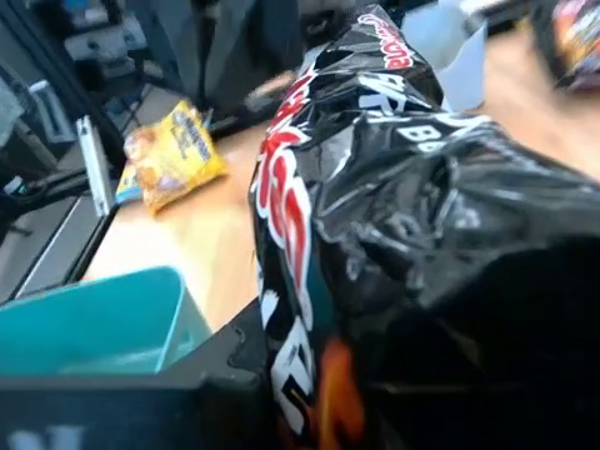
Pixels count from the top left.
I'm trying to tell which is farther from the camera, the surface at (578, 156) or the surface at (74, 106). surface at (74, 106)
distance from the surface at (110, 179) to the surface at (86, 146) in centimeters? 5.8
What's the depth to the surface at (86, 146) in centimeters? 60.4
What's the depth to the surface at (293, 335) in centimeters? 6.8
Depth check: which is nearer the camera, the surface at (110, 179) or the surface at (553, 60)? surface at (553, 60)
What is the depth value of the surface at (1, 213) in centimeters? 70.9
